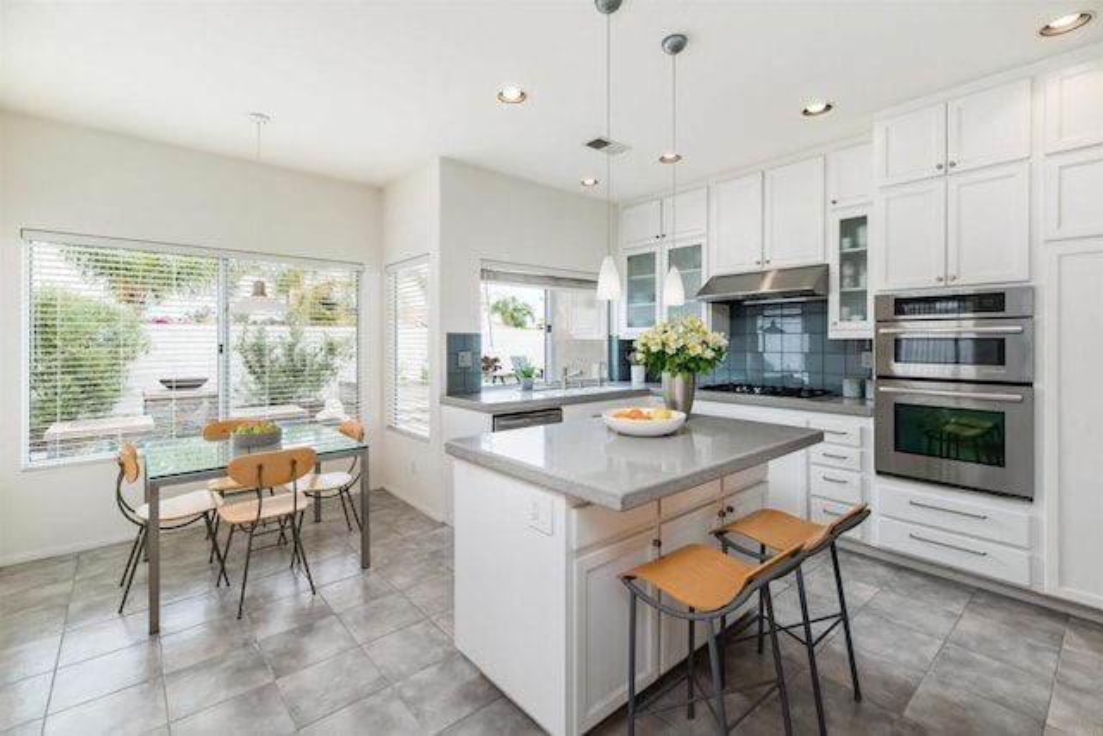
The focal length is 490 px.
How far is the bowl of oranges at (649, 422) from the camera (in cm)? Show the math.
Edge pixels: (601, 418), (686, 418)
True size ≈ 36.9 cm
Apparent size = 686 - 601 = 85 px
Distance from the camera = focal length * true size / apparent size = 490 * 36.9 / 85 = 212.7 cm
